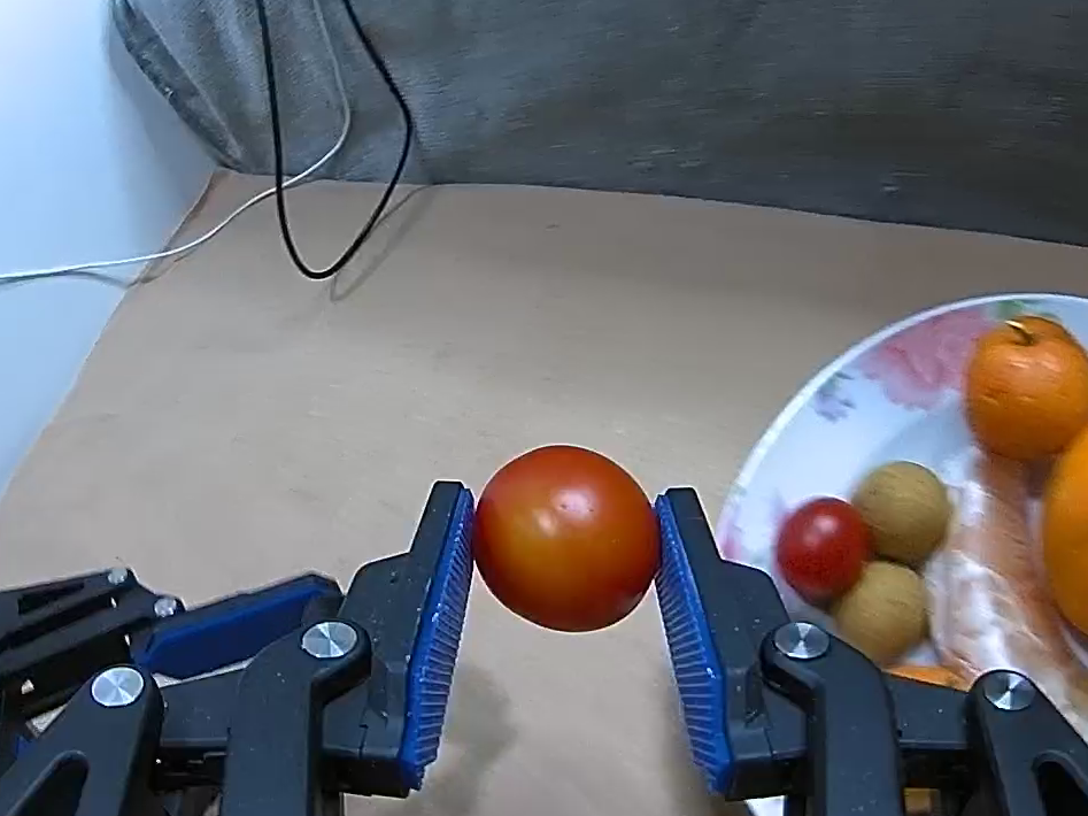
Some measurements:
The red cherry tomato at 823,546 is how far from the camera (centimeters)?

approx. 15.9cm

